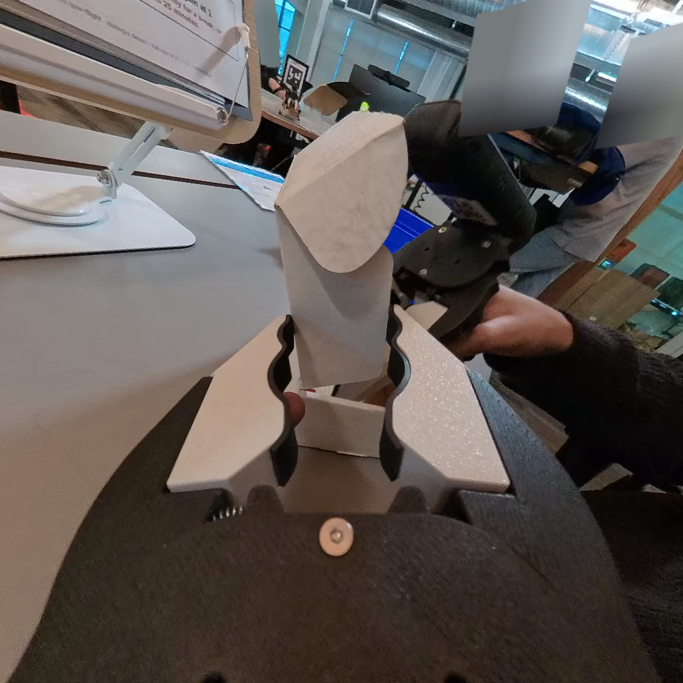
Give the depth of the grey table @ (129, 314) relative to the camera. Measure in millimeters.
229 millimeters

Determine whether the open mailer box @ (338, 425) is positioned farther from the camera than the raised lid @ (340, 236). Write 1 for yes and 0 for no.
1

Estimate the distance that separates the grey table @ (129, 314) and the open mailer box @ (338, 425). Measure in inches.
7.4 inches

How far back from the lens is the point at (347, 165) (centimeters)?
9.3 centimeters

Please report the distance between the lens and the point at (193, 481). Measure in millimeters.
63 millimeters

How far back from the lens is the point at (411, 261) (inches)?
8.5 inches

